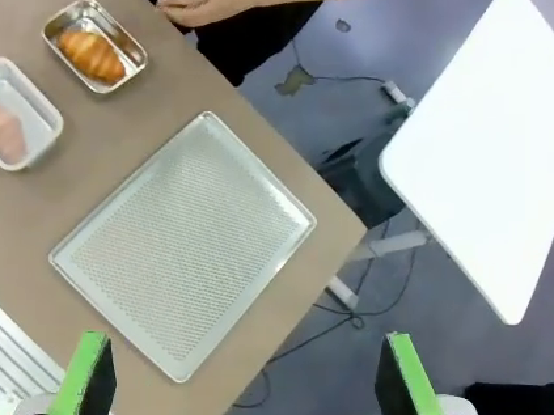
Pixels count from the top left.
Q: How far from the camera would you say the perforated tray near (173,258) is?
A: About 811 mm from the camera.
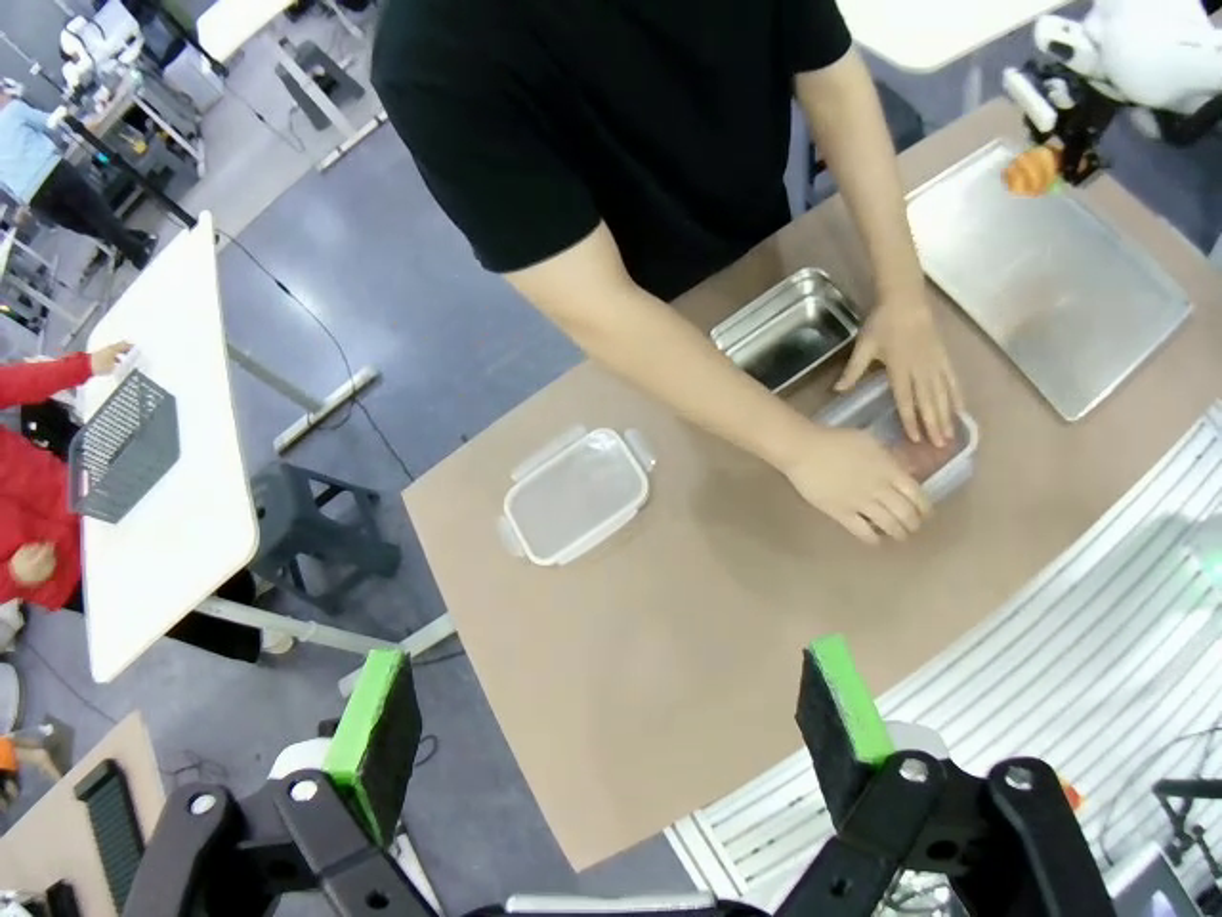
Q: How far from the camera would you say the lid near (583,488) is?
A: About 913 mm from the camera.
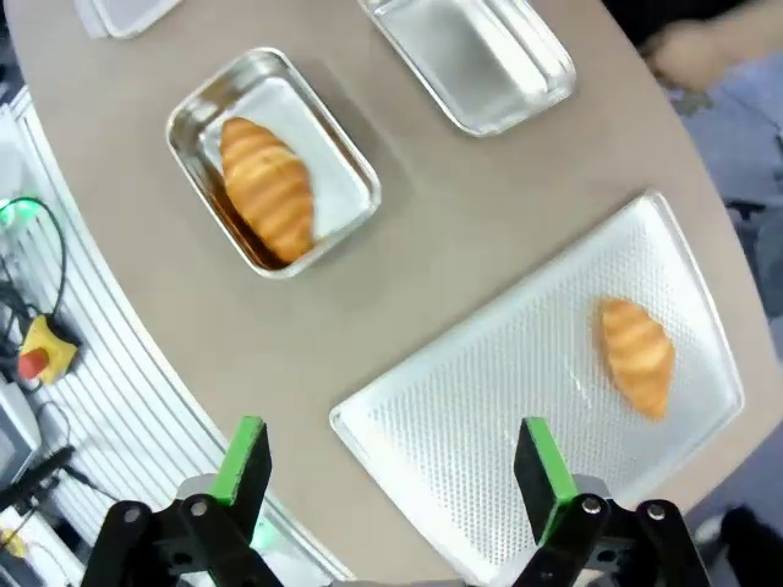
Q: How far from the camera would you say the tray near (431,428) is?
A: About 429 mm from the camera.
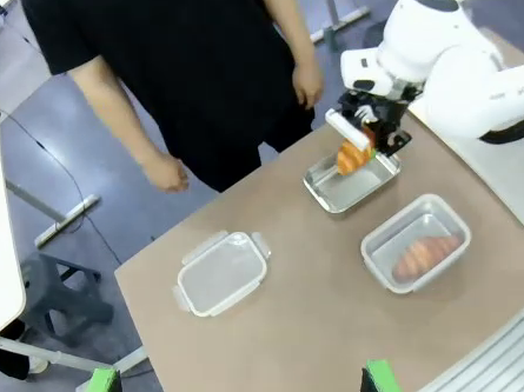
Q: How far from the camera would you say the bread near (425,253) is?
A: About 738 mm from the camera.
